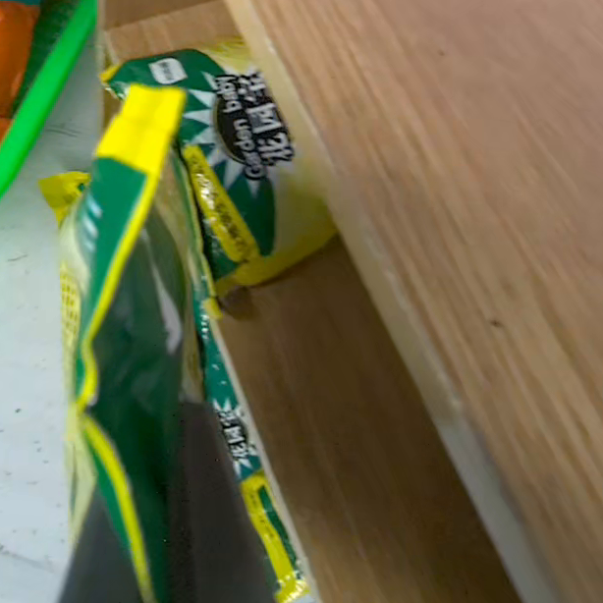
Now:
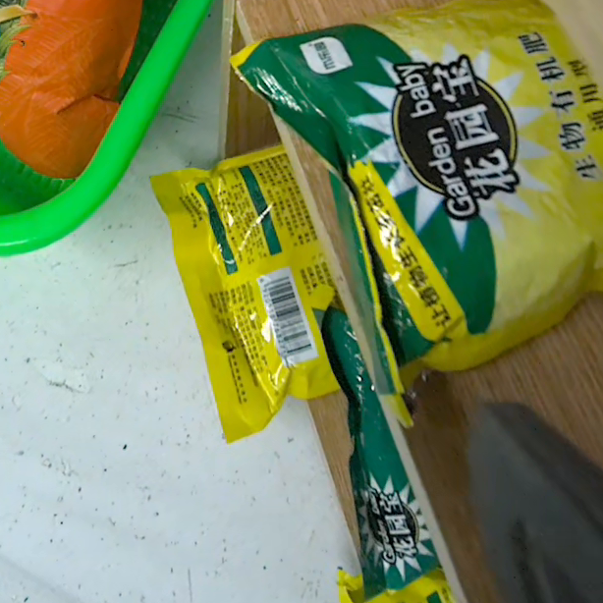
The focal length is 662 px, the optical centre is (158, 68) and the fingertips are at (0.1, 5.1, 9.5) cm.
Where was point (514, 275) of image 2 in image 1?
[287, 214]
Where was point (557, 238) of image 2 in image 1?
[315, 188]
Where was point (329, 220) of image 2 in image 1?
[166, 184]
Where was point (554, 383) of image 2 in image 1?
[320, 290]
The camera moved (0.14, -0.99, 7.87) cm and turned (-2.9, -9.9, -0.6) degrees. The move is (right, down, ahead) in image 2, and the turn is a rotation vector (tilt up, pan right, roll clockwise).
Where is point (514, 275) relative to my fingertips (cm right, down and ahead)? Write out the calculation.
In image 1: (287, 214)
Lens distortion: small
Without the rotation = (287, 214) rotated by (2.9, 9.9, 0.6) degrees = (408, 188)
Parallax in x = 408 − 514 = -106 px
Pixels from centre = 408 − 158 = 250 px
Depth = (focal length × move right − pixels from centre × move ahead) / parallax = (662 × 0.14 − 250 × 7.87) / (-106) = (92.68 − 1967.5) / (-106) = -1874.82 / (-106) = 17.7 cm
Right of the camera ≈ 9.5 cm
Down from the camera ≈ 5.2 cm
From the fingertips = (right, down, depth) − fingertips = (9.5, 5.2, 17.7) − (0.1, 5.1, 9.5) = (9.4, 0.1, 8.2) cm
Is that point where the fingertips would close? no
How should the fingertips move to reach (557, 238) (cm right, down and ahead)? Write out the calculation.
In image 1: (315, 188)
Lens distortion: small
Without the rotation = (315, 188) rotated by (2.9, 9.9, 0.6) degrees = (439, 162)
Parallax in x = 439 − 557 = -118 px
Pixels from centre = 439 − 158 = 281 px
Depth = (focal length × move right − pixels from centre × move ahead) / parallax = (662 × 0.14 − 281 × 7.87) / (-118) = (92.68 − 2211.47) / (-118) = -2118.79 / (-118) = 18.0 cm
Right of the camera ≈ 10.9 cm
Down from the camera ≈ 4.3 cm
From the fingertips = (right, down, depth) − fingertips = (10.9, 4.3, 18.0) − (0.1, 5.1, 9.5) = (10.8, -0.8, 8.5) cm
Is that point where the fingertips would close? no
